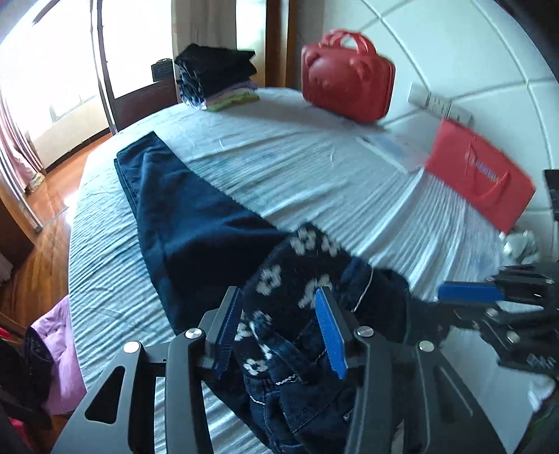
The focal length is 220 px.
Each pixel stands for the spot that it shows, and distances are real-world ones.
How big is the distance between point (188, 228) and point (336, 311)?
22.1cm

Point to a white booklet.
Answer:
(395, 150)

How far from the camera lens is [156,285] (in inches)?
8.29

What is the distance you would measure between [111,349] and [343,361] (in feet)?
0.856

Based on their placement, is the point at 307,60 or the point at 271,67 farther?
the point at 271,67

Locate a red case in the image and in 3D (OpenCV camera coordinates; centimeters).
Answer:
[346,84], at (19.3, -42.7, 46.5)

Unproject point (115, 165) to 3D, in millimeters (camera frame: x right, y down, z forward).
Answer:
(-417, -190, 420)

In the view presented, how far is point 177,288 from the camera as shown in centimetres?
20.5

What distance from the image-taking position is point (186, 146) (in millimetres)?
454

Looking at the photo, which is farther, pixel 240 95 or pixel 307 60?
pixel 240 95

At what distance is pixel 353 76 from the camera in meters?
0.431

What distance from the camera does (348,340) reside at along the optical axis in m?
0.071

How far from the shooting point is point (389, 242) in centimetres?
27.9

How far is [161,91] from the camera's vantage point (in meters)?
1.322

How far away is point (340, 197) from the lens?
13.23 inches

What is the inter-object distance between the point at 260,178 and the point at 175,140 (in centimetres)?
30.5

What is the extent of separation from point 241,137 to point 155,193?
264mm

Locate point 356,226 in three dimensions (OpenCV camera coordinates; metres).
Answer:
(0.115, -0.017, 0.296)

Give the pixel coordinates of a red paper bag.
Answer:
(482,178)

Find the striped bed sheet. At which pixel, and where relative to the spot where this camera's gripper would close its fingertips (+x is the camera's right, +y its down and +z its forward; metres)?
(332, 182), offset (0.098, -0.134, 0.232)
